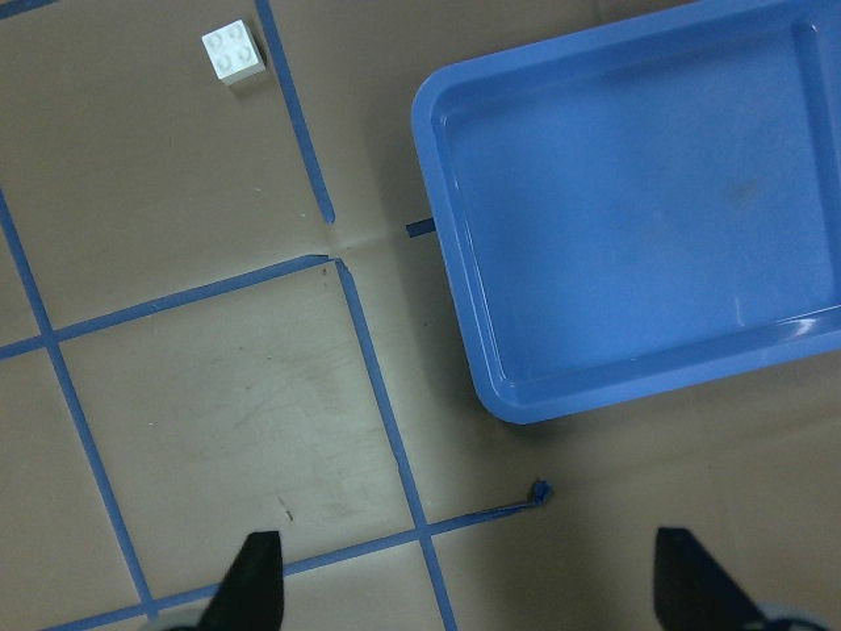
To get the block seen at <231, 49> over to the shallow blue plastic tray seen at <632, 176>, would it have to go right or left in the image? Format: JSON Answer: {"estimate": "right"}
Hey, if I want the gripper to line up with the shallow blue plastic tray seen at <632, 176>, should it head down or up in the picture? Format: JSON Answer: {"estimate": "up"}
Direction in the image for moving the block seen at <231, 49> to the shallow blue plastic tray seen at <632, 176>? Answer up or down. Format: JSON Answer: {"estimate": "down"}
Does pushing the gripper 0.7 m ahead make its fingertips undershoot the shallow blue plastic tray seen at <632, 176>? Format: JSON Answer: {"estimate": false}
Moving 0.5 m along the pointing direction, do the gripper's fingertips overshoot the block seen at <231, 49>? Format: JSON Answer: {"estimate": true}
